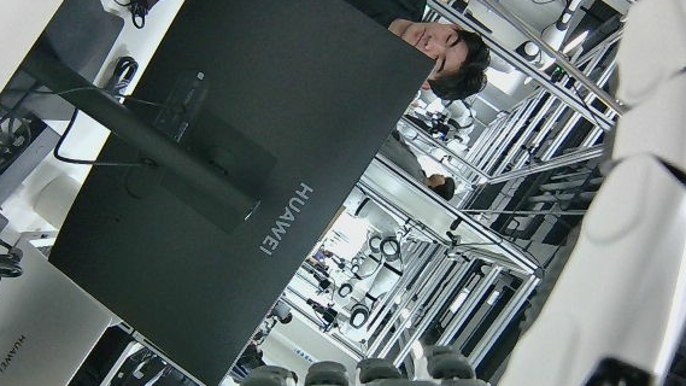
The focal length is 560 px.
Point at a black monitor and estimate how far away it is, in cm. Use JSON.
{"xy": [291, 86], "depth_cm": 70.5}
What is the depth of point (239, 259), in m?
0.743
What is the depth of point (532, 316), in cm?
9.5
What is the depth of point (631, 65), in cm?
10.0
